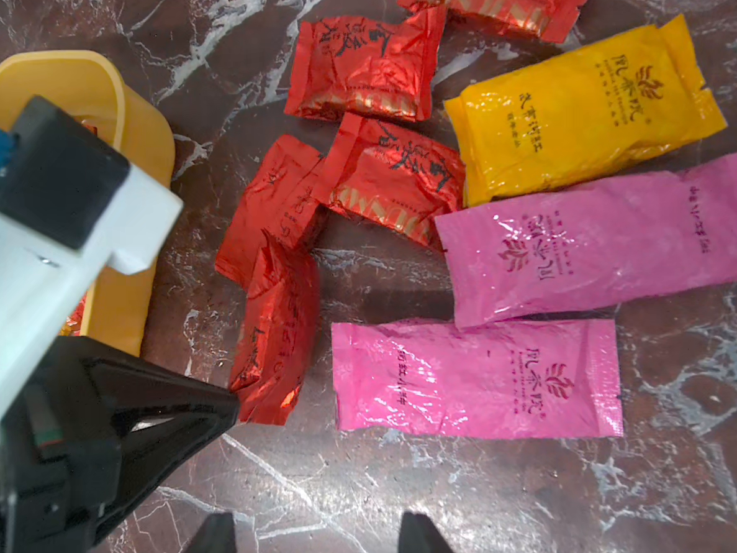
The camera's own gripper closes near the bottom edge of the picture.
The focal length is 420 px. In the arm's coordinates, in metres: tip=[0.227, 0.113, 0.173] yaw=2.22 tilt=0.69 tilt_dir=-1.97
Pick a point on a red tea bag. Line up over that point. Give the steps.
Red tea bag: at (397, 175)
Where the gripper would land: (410, 433)
Error right in the picture ≈ -0.007 m
Error up in the picture ≈ 0.130 m
Picture right, in the arm's axes = (cos(yaw), sin(yaw)) = (cos(2.22), sin(2.22)) = (-0.605, 0.797)
Picture up, in the arm's axes = (-sin(yaw), cos(yaw)) = (-0.797, -0.605)
Move = error right · picture right + error up · picture up = -0.007 · (-0.605, 0.797) + 0.130 · (-0.797, -0.605) = (-0.099, -0.084) m
Target = tip + move = (0.227, 0.113) + (-0.099, -0.084) = (0.128, 0.029) m
Distance to move = √((-0.099)² + (-0.084)²) = 0.130 m
Lined up to begin with (within 0.02 m)? 0.130 ≥ 0.02, so no
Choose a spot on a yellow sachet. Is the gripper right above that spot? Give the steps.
Yellow sachet: at (570, 118)
Where the gripper would land: (410, 433)
Error right in the picture ≈ 0.077 m
Error up in the picture ≈ 0.140 m
Picture right, in the arm's axes = (cos(yaw), sin(yaw)) = (cos(2.22), sin(2.22)) = (-0.605, 0.797)
Picture up, in the arm's axes = (-sin(yaw), cos(yaw)) = (-0.797, -0.605)
Move = error right · picture right + error up · picture up = 0.077 · (-0.605, 0.797) + 0.140 · (-0.797, -0.605) = (-0.158, -0.023) m
Target = tip + move = (0.227, 0.113) + (-0.158, -0.023) = (0.069, 0.090) m
Distance to move = √((-0.158)² + (-0.023)²) = 0.160 m
Lined up (within 0.02 m)? 0.160 ≥ 0.02, so no
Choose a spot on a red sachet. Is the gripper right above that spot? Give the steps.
Red sachet: at (364, 66)
Where the gripper would land: (410, 433)
Error right in the picture ≈ -0.023 m
Error up in the picture ≈ 0.188 m
Picture right, in the arm's axes = (cos(yaw), sin(yaw)) = (cos(2.22), sin(2.22)) = (-0.605, 0.797)
Picture up, in the arm's axes = (-sin(yaw), cos(yaw)) = (-0.797, -0.605)
Move = error right · picture right + error up · picture up = -0.023 · (-0.605, 0.797) + 0.188 · (-0.797, -0.605) = (-0.136, -0.132) m
Target = tip + move = (0.227, 0.113) + (-0.136, -0.132) = (0.091, -0.019) m
Distance to move = √((-0.136)² + (-0.132)²) = 0.190 m
Lined up (within 0.02 m)? 0.190 ≥ 0.02, so no
